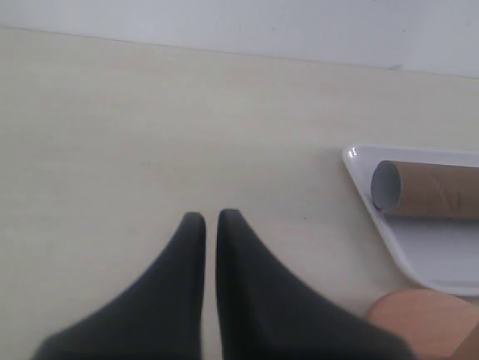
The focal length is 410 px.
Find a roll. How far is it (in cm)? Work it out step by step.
Position in the image: (407, 189)
Endpoints: (423, 216), (427, 163)
Apparent size = √((427 − 423)² + (216 − 163)²) = 53 px
Physical size ≈ 4.7 cm
Depth = focal length × physical size / apparent size = 410 × 4.7 / 53 = 36.4 cm
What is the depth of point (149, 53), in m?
0.630
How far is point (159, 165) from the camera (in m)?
0.410
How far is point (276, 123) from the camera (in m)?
0.503
